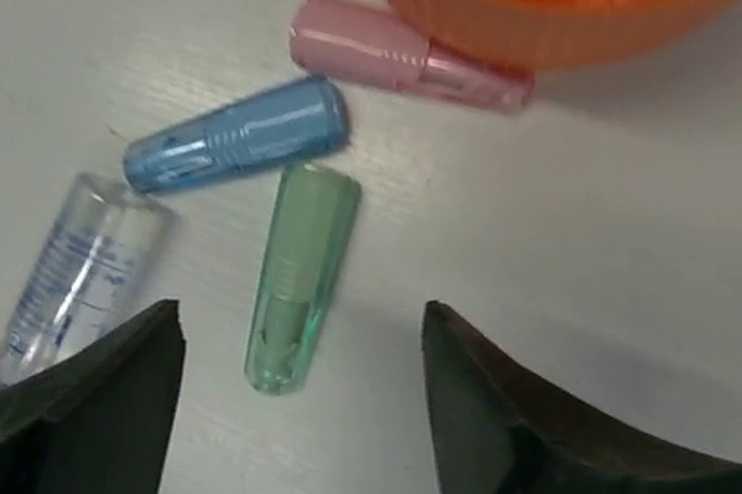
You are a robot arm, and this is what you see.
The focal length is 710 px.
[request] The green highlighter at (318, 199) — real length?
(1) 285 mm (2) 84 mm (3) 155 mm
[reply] 2
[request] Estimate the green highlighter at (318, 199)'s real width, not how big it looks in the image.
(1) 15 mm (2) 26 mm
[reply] 2
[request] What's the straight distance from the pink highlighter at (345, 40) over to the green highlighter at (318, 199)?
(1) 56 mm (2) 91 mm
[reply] 1
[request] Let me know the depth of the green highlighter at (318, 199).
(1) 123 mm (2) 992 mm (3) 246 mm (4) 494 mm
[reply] 3
